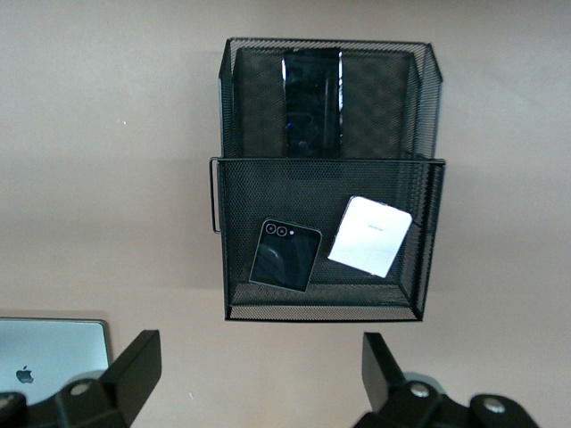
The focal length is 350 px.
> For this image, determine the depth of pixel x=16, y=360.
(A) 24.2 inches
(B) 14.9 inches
(A)
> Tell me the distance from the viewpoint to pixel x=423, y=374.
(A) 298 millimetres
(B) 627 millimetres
(B)
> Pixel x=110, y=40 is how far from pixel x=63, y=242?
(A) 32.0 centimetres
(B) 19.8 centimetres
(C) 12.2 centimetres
(A)
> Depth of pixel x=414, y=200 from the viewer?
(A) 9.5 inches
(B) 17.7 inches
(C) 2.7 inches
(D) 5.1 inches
(B)
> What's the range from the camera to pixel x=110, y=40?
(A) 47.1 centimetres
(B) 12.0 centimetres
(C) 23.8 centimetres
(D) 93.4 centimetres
(A)
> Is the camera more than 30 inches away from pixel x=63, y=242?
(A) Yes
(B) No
(B)
